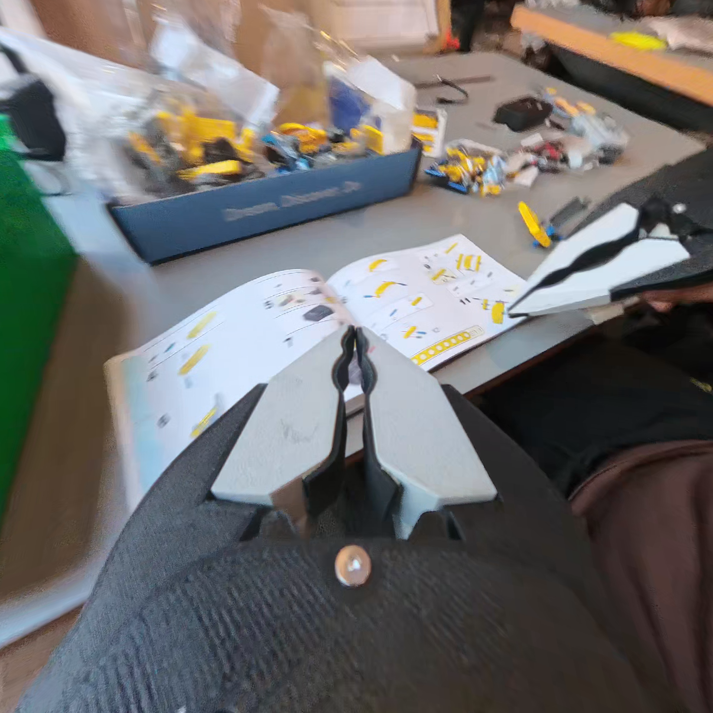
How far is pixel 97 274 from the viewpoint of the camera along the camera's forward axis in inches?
10.78

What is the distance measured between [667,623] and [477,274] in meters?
0.286

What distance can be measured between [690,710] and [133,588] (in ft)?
0.930

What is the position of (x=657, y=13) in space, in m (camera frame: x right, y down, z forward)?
(0.804, -0.917, 0.799)

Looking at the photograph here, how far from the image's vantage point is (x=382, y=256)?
29.8 centimetres

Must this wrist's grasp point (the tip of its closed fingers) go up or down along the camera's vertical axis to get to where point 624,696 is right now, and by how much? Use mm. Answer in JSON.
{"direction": "down", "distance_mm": 58}

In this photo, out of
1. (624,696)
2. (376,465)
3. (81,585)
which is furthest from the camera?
(81,585)

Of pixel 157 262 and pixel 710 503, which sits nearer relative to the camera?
pixel 710 503

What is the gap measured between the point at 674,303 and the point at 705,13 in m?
0.998

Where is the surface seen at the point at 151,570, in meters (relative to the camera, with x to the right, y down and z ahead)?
(-0.036, 0.038, 0.052)

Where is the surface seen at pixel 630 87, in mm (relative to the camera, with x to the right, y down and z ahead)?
(573, -563, 627)

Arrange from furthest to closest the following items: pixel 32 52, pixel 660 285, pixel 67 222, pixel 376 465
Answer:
pixel 67 222
pixel 32 52
pixel 660 285
pixel 376 465

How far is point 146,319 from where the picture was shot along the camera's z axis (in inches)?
9.87

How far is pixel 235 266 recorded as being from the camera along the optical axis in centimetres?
29.4

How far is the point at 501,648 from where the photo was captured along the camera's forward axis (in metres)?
0.041

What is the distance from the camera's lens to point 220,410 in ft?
0.673

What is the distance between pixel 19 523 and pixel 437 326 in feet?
0.981

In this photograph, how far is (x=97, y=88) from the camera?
0.704ft

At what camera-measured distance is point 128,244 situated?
10.22 inches

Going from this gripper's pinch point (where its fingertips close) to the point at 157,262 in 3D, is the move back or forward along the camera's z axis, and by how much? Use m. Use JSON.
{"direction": "forward", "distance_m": 0.135}

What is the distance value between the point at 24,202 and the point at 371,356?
297 mm

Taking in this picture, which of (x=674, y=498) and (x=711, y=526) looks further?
(x=674, y=498)

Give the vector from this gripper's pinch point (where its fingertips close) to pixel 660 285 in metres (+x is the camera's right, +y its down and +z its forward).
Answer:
(0.188, -0.029, 0.033)

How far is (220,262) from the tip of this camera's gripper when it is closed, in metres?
0.210

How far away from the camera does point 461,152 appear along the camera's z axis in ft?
1.318

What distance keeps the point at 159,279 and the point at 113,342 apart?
0.072 metres

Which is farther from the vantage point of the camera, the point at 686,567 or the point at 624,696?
the point at 686,567
